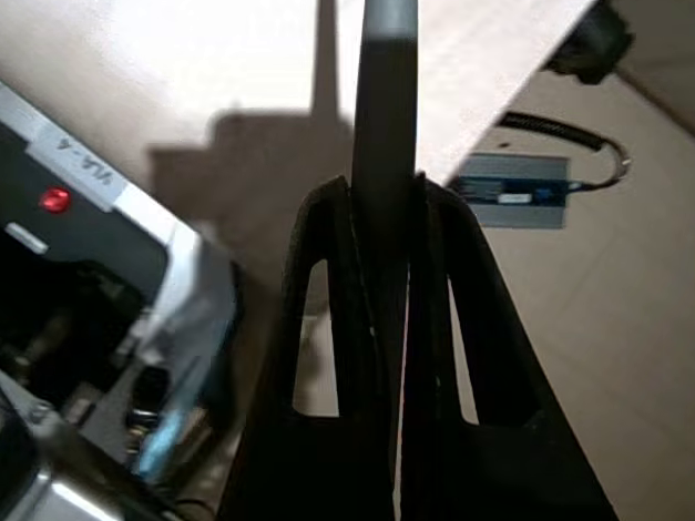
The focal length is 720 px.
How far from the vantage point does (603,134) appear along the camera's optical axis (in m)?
1.168

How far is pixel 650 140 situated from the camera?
118.0 centimetres

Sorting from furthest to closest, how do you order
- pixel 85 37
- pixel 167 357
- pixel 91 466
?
pixel 167 357
pixel 91 466
pixel 85 37

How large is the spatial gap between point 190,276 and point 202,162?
0.574 meters

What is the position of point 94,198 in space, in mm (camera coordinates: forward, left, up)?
(769, 276, 68)

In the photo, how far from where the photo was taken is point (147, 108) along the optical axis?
24.0 centimetres

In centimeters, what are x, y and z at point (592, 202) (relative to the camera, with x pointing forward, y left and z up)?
(119.3, -40.4, 9.8)

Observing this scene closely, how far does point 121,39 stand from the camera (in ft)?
0.764

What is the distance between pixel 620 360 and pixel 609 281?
0.467 feet

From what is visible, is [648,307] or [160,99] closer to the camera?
[160,99]

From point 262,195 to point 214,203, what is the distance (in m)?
0.017

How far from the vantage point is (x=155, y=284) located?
0.800m

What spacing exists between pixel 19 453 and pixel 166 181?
0.241 metres

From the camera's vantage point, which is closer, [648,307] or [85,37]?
[85,37]

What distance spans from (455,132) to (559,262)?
3.296 ft

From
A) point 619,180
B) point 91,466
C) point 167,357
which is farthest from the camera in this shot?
point 619,180

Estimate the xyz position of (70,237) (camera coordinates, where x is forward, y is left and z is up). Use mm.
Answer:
(776, 305, 26)

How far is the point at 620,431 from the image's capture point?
50.15 inches

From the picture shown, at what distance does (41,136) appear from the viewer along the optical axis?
749 mm

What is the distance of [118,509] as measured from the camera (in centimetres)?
41.2

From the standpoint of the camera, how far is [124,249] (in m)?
0.788

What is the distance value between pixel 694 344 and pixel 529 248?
1.118 ft

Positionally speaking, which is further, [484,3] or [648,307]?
[648,307]
